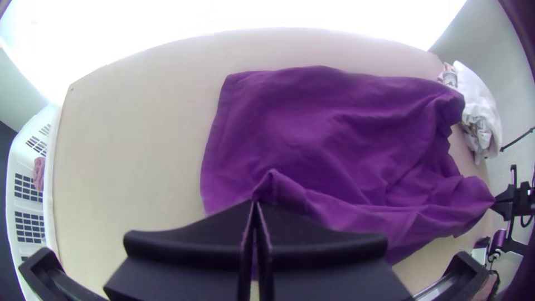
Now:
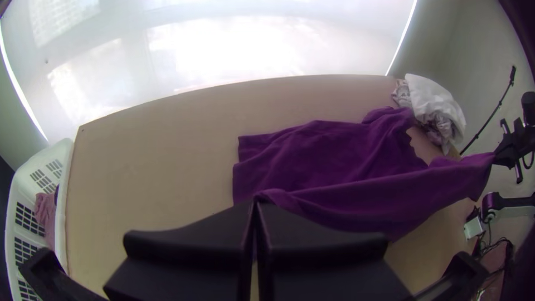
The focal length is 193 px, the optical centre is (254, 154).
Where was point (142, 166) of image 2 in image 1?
[129, 137]
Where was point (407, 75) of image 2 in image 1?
[456, 63]
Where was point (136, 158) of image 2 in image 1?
[123, 125]
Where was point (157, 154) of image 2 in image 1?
[147, 121]
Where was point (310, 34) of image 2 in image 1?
out of view
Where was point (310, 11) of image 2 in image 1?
out of view
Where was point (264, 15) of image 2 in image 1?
out of view
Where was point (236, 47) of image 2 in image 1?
out of view
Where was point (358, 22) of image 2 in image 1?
out of view
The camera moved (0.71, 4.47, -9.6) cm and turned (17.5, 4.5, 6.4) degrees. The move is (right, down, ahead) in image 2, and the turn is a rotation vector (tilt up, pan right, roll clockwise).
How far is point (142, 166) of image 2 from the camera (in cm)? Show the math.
Match in image 1: (129, 137)
Lens distortion: too large to triangulate
Depth ≈ 31.6 cm
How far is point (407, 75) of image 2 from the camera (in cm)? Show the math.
Match in image 1: (456, 63)
Lens distortion: too large to triangulate
Depth ≈ 50.4 cm
